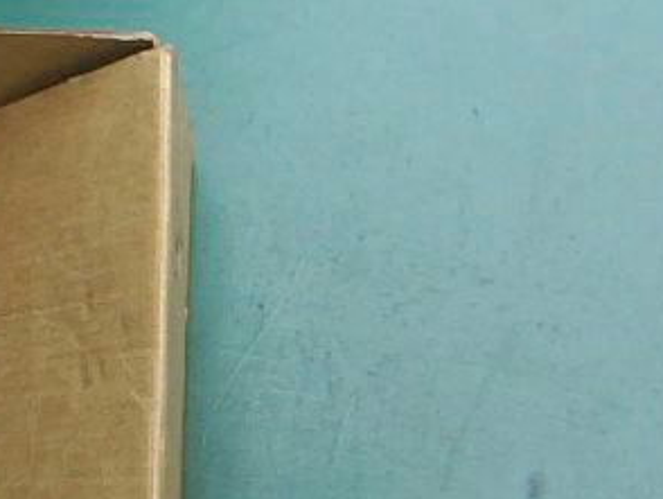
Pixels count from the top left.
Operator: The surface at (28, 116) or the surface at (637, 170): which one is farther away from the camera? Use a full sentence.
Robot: Ranking the surface at (28, 116) and the surface at (637, 170) by depth, the farther comes out as the surface at (637, 170).
